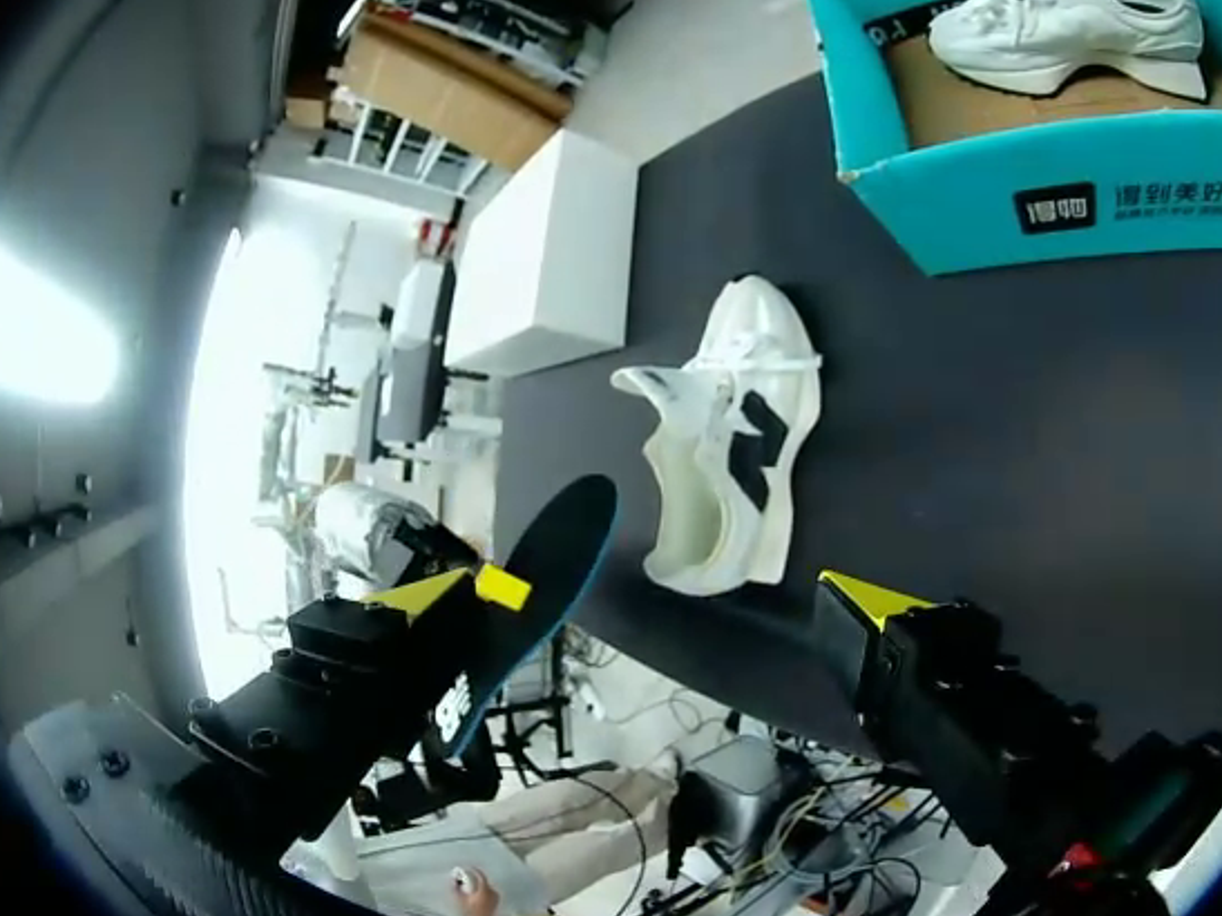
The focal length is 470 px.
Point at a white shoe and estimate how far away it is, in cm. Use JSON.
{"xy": [738, 409], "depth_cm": 37.4}
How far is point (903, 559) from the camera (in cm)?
31.6
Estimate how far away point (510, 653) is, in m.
0.283
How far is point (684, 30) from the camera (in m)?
1.970
